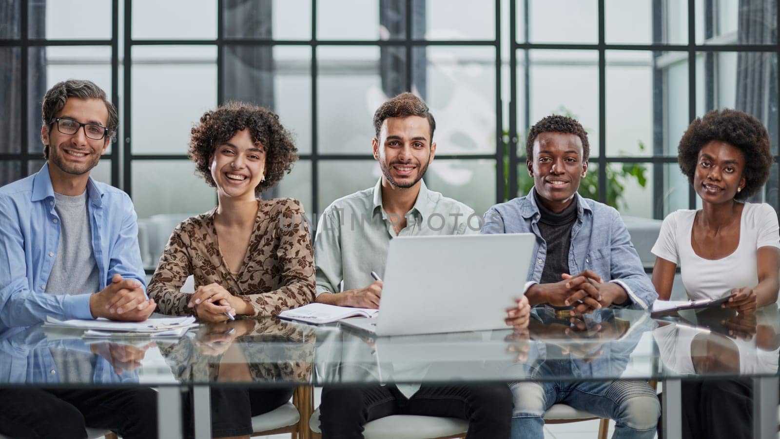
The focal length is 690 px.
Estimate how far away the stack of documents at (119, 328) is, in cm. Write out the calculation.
Opposite edges: (46, 326), (196, 325)
Actual size ≈ 37.2 cm
Size in pixels = √((196 - 46)² + (326 - 325)²) = 150 px
Depth = focal length · actual size / size in pixels = 690 · 37.2 / 150 = 171.1 cm
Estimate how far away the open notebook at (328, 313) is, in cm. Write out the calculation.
Opposite edges: (278, 316), (378, 310)
Actual size ≈ 28.1 cm
Size in pixels = √((378 - 278)² + (316 - 310)²) = 100 px
Depth = focal length · actual size / size in pixels = 690 · 28.1 / 100 = 193.9 cm
